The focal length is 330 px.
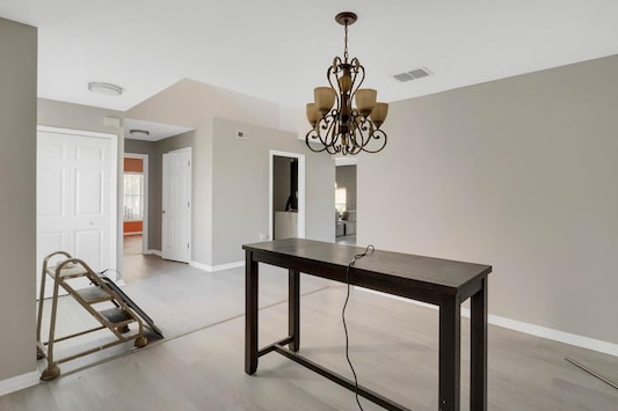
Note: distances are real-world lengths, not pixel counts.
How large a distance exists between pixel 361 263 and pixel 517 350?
71.5 inches

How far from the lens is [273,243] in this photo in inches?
97.0

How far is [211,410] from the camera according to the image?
1.97 metres

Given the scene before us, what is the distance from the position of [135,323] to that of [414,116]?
142 inches

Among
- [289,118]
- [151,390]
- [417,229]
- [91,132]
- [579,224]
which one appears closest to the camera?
[151,390]

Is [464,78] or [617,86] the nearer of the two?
[617,86]

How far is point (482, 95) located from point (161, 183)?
577 cm

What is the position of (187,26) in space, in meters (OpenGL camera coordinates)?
(-0.80, 1.20, -2.23)

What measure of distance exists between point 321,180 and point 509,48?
476cm

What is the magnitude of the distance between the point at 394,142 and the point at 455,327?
2.83m

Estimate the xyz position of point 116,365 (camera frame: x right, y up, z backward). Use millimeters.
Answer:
(-1380, -1155, -2504)

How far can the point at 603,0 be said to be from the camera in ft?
5.75

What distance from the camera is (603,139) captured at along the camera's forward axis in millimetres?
2464

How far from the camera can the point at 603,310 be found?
2490mm

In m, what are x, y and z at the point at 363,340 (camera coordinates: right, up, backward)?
(0.47, -1.16, -2.81)

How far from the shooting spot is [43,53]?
8.96 feet

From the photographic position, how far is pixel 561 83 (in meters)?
2.65

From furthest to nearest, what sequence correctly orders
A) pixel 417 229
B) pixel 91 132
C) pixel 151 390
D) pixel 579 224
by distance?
1. pixel 91 132
2. pixel 417 229
3. pixel 579 224
4. pixel 151 390

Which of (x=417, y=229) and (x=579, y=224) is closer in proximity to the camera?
(x=579, y=224)

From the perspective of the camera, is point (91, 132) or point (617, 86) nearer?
point (617, 86)

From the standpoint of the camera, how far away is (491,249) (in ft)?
10.2

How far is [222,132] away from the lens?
532 centimetres

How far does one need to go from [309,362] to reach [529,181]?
2454 mm
